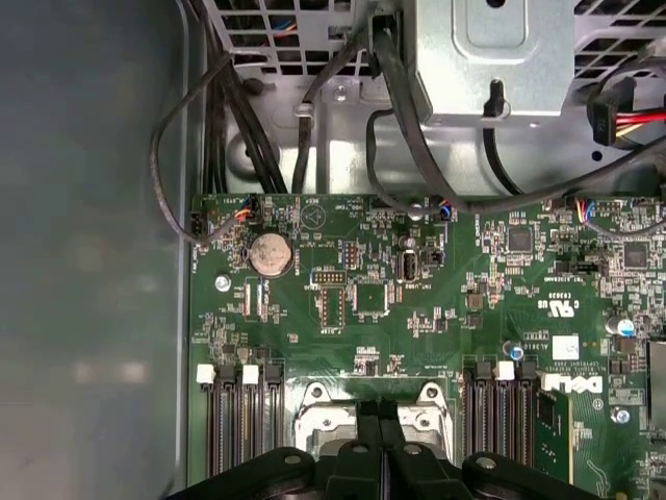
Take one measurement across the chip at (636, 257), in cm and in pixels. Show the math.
Real size ≈ 1.3 cm
Edges: (636, 242), (636, 268)
Size in the image = 268 − 242 = 26 px
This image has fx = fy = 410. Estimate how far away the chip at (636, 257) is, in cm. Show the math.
Depth = focal length × real size ÷ size in the image = 410 × 1.3 ÷ 26 = 20.5 cm
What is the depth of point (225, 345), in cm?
20.0
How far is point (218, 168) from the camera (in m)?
0.217
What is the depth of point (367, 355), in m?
0.201
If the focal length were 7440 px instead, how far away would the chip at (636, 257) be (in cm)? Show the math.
Depth = focal length × real size ÷ size in the image = 7440 × 1.3 ÷ 26 = 372.0 cm
